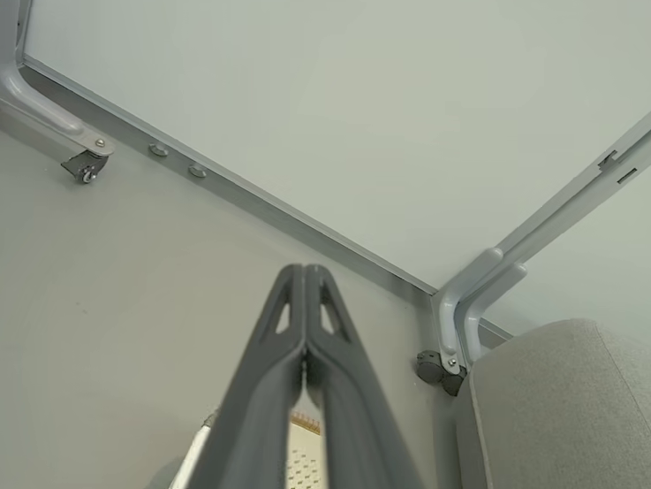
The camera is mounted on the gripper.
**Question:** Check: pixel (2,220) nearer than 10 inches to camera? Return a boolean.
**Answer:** false

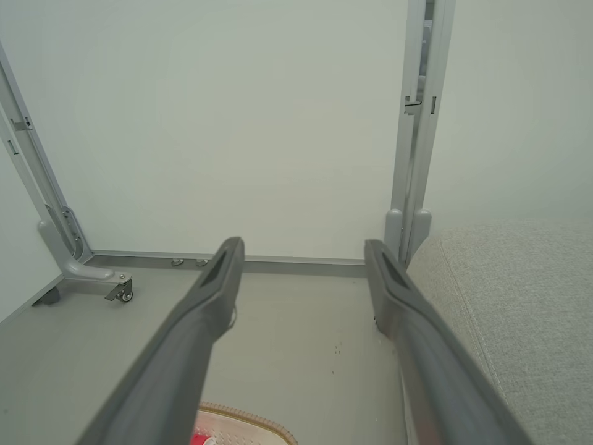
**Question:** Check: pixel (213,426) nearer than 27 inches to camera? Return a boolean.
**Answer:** true

